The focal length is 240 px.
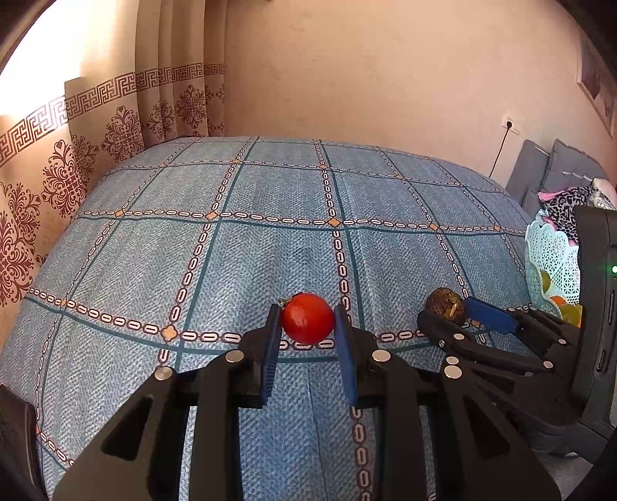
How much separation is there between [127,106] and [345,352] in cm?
56.0

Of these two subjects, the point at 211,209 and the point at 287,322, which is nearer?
the point at 287,322

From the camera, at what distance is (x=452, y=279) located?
0.667 ft

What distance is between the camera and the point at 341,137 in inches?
39.98

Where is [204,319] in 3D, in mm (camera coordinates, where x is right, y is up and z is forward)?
(-71, -46, 152)

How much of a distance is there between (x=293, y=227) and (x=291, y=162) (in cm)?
15.5

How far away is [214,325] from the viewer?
149 mm

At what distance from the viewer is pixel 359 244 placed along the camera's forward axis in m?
0.228

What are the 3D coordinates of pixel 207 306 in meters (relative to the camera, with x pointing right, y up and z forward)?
(-0.071, -0.039, 0.159)

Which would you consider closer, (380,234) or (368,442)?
(368,442)

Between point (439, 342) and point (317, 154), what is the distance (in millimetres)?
342

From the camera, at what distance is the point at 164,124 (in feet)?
1.590

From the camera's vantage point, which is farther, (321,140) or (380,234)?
(321,140)

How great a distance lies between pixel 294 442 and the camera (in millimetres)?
105

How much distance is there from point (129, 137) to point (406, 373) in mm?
576

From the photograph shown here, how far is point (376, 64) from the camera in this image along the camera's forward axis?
2.473 feet

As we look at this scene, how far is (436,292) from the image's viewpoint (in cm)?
17.0

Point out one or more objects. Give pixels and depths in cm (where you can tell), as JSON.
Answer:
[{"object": "brown fruit", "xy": [444, 306], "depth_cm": 15.7}, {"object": "basket", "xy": [552, 251]}, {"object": "blue patterned bedspread", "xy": [270, 247], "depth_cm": 21.0}, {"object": "red tomato", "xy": [307, 323], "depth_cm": 10.9}]
